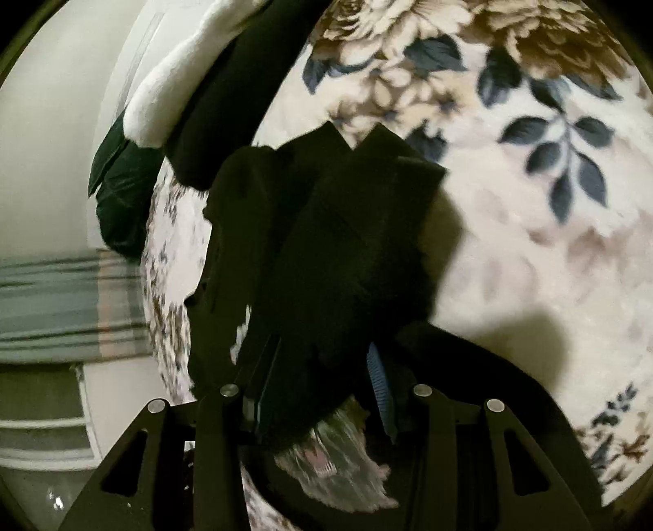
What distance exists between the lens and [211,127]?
0.814 ft

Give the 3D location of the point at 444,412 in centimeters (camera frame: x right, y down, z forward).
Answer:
(3.7, 4.1, 6.1)

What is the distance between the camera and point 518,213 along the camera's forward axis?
0.105 m

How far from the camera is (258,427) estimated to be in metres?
0.066

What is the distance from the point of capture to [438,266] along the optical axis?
144mm

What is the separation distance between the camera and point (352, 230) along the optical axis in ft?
0.475

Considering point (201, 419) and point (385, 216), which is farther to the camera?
point (385, 216)

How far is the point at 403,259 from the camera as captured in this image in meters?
0.131

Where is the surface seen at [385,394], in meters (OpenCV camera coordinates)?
(0.021, 0.040, 0.078)

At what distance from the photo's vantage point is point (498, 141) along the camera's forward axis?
0.351 ft

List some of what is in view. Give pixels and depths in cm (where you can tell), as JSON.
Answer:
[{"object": "white cloth", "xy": [171, 90], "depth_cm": 19.3}, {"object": "striped rug", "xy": [61, 302]}, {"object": "dark green pillow", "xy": [122, 192], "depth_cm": 79.2}, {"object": "floral blanket", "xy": [510, 213], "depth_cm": 10.9}]

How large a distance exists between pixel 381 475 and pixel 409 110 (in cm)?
28.6

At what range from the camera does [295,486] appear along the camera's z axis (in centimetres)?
23.2

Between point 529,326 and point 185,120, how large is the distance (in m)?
0.400

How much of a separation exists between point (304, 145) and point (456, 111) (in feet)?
0.444

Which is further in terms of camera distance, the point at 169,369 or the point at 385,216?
the point at 169,369

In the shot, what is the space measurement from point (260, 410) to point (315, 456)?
0.645 feet

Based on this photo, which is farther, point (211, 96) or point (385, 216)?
point (211, 96)
